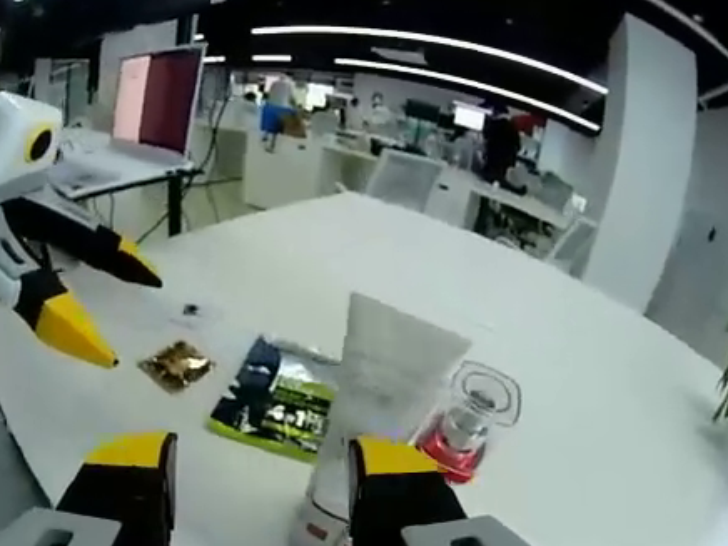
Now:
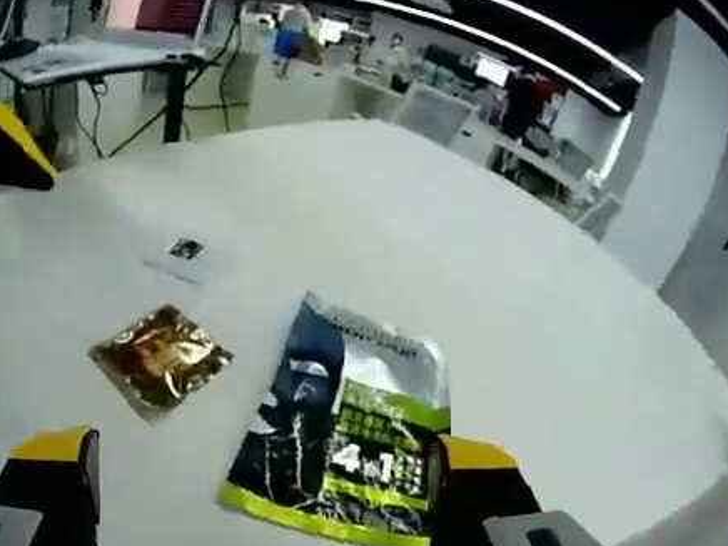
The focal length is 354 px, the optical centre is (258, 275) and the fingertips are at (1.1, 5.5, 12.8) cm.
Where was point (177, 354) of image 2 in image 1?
[186, 364]
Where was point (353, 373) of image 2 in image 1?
[284, 371]
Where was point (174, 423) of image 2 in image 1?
[184, 394]
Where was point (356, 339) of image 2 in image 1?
[289, 355]
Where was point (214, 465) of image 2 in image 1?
[204, 412]
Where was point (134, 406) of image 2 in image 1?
[163, 388]
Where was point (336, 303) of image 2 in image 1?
[279, 336]
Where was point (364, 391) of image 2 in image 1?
[290, 381]
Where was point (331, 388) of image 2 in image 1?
[270, 379]
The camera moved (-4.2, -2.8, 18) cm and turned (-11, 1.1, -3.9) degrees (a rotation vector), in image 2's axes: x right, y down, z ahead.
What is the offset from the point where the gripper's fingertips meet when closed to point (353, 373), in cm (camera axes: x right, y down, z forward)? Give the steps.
Same point in image 1: (284, 371)
Lens distortion: small
With the camera's turn undone = (284, 371) rotated by (11, -1.1, 3.9) degrees = (272, 302)
Parallax in x = 272 - 353 = -81 px
Pixels from centre = 272 - 258 = 14 px
Depth = (focal length · move right - pixels from centre · move ahead) / parallax = (354 · (-4.2) - 14 · 18) / (-81) = (-1486.8 - 252) / (-81) = -1738.8 / (-81) = 21.5 cm
Right of the camera ≈ 6.1 cm
Down from the camera ≈ 6.2 cm
From the fingertips = (right, down, depth) - fingertips = (6.1, 6.2, 21.5) - (1.1, 5.5, 12.8) = (5.0, 0.7, 8.7) cm
Between the fingers? no
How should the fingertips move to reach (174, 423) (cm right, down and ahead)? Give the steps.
Same point in image 1: (184, 394)
Lens distortion: small
With the camera's turn undone = (184, 394) rotated by (11, -1.1, 3.9) degrees = (175, 317)
Parallax in y = 317 - 423 = -106 px
Pixels from centre = 317 - 275 = 42 px
Depth = (focal length · move down - pixels from centre · move ahead) / parallax = (354 · (-2.8) - 42 · 18) / (-106) = (-991.2 - 756) / (-106) = -1747.2 / (-106) = 16.5 cm
Right of the camera ≈ -4.3 cm
Down from the camera ≈ 7.5 cm
From the fingertips = (right, down, depth) - fingertips = (-4.3, 7.5, 16.5) - (1.1, 5.5, 12.8) = (-5.4, 2.0, 3.7) cm
Between the fingers? no
